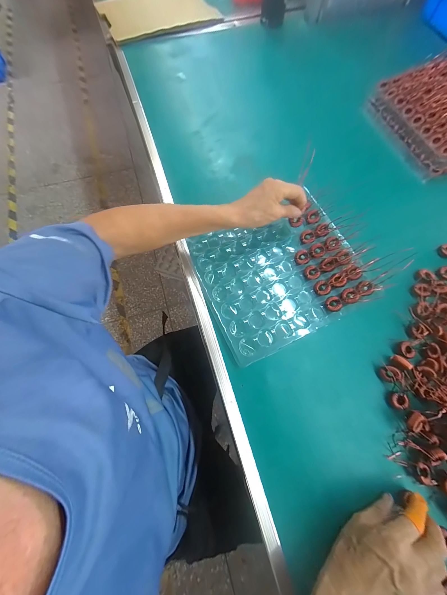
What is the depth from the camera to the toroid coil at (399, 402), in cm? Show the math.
Opposite edges: (387, 401), (409, 401)
Physical size across the line of sight ≈ 3.3 cm
Size in the image = 409 − 387 = 22 px
Focal length ≈ 220 px
Distance = focal length × physical size / size in the image = 220 × 3.3 / 22 = 33.0 cm
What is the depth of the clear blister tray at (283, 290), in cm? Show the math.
Opposite edges: (221, 329), (371, 262)
Physical size across the line of sight ≈ 30.4 cm
Size in the image = √((371 − 221)² + (329 − 262)²) = 164 px
Distance = focal length × physical size / size in the image = 220 × 30.4 / 164 = 40.8 cm
